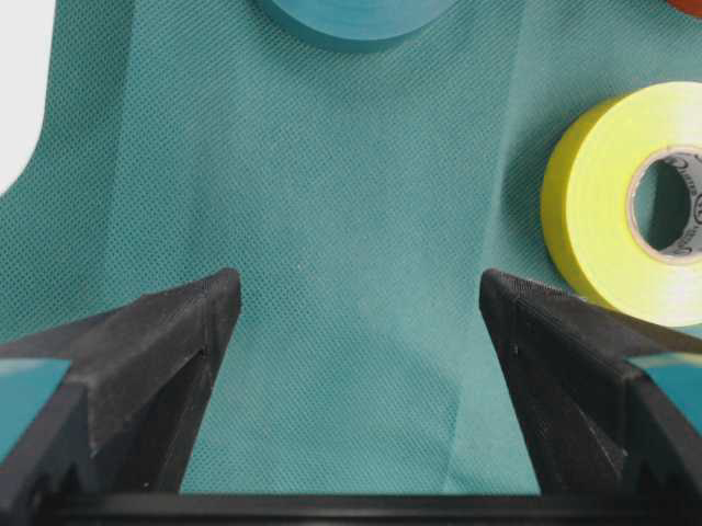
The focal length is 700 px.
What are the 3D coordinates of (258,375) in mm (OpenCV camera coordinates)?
(-25, 36, 213)

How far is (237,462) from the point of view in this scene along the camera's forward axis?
8.42 inches

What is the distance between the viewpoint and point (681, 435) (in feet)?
0.279

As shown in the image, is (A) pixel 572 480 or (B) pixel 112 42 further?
(B) pixel 112 42

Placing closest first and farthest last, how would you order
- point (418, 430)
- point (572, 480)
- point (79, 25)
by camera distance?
point (572, 480)
point (79, 25)
point (418, 430)

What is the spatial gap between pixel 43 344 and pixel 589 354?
0.274 ft

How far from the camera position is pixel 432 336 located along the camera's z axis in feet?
0.723

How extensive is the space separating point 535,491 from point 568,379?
0.420 feet

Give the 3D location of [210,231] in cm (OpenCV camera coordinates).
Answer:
(-3.8, -0.8, 20.9)

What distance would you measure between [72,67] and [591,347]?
6.44 inches

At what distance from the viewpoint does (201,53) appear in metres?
0.205

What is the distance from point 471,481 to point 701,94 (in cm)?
13.9

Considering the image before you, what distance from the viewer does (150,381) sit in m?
0.111

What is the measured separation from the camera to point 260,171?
210 mm

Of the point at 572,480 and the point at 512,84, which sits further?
the point at 512,84

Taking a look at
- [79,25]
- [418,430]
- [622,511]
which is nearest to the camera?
[622,511]

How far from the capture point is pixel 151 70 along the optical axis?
0.203 m

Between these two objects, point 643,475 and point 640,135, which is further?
point 640,135

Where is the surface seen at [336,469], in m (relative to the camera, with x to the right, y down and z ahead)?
(-0.001, 0.066, 0.218)

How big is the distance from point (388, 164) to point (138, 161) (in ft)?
0.246

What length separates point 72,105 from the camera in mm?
201

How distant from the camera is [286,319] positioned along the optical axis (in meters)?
0.213

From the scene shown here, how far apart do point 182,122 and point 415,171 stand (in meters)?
0.072
